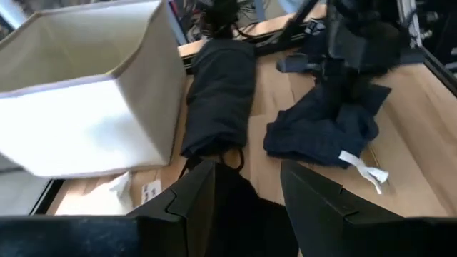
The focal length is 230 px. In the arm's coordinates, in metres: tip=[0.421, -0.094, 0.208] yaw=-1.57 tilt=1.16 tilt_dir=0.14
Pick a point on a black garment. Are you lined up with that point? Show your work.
Black garment: pixel (223, 88)
Spot straight below the gripper: below the picture
Error right in the picture ≈ -0.078 m
Error up in the picture ≈ 0.318 m
Picture right, in the arm's axes = (cos(yaw), sin(yaw)) = (cos(-1.57), sin(-1.57)) = (0.001, -1.000)
Picture up, in the arm's axes = (-sin(yaw), cos(yaw)) = (1.000, 0.001)
Move = error right × picture right + error up × picture up = -0.078 × (0.001, -1.000) + 0.318 × (1.000, 0.001) = (0.318, 0.078) m
Target = tip + move = (0.421, -0.094) + (0.318, 0.078) = (0.739, -0.016) m
Length of the move = √(0.318² + 0.078²) = 0.327 m
Lined up (within 0.02 m)? 0.327 ≥ 0.02, so no
